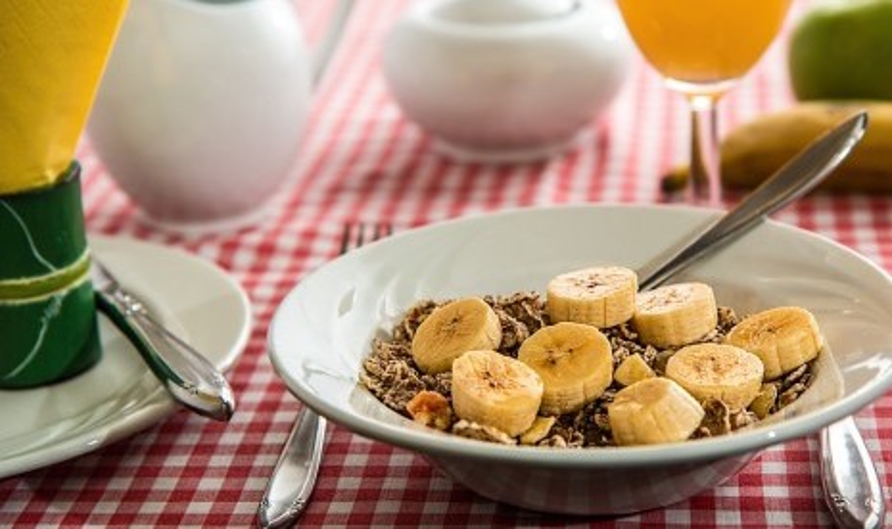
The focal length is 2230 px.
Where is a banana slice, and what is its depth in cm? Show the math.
Position in the image: (568, 365)
Edge pixels: (547, 326), (589, 401)
Size in the image = √((589 − 547)² + (401 − 326)²) = 86 px
Real size ≈ 2.8 cm
Depth = focal length × real size ÷ size in the image = 2230 × 2.8 ÷ 86 = 72.6 cm
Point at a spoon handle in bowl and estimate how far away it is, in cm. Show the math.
Position in the image: (764, 198)
Edge pixels: (641, 288), (866, 123)
Size in the image = √((866 − 641)² + (288 − 123)²) = 279 px
Real size ≈ 10.6 cm
Depth = focal length × real size ÷ size in the image = 2230 × 10.6 ÷ 279 = 84.7 cm
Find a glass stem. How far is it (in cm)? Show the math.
Position in the image: (704, 152)
Edge pixels: (703, 96), (708, 206)
Size in the image = √((708 − 703)² + (206 − 96)²) = 110 px
Real size ≈ 4.8 cm
Depth = focal length × real size ÷ size in the image = 2230 × 4.8 ÷ 110 = 97.3 cm
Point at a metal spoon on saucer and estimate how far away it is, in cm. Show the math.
Position in the image: (164, 351)
Edge pixels: (93, 259), (229, 418)
Size in the image = √((229 − 93)² + (418 − 259)²) = 209 px
Real size ≈ 7.5 cm
Depth = focal length × real size ÷ size in the image = 2230 × 7.5 ÷ 209 = 80.0 cm
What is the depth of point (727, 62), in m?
0.934
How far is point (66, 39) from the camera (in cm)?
78.8
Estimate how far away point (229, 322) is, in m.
0.866
